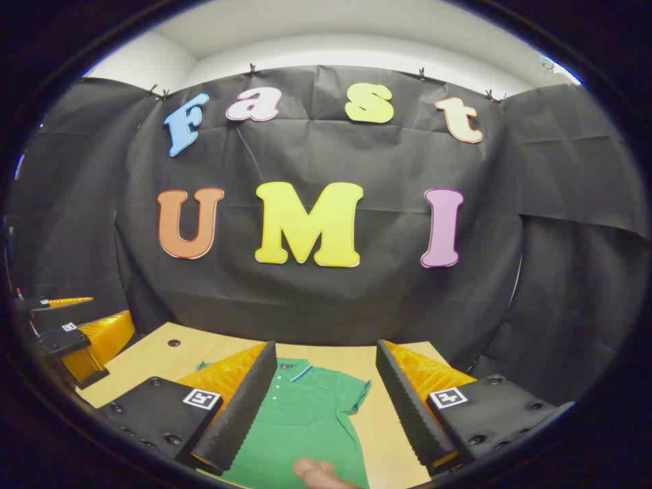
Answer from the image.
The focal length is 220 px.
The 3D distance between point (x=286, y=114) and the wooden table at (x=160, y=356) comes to 1.117 metres.
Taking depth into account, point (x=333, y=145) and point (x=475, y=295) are 0.882 metres apart.
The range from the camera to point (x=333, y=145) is 0.723 metres.
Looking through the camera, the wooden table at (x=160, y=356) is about 0.475 metres away.
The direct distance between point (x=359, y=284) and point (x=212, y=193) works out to 0.651 metres.
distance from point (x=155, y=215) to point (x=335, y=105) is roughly 0.890 metres
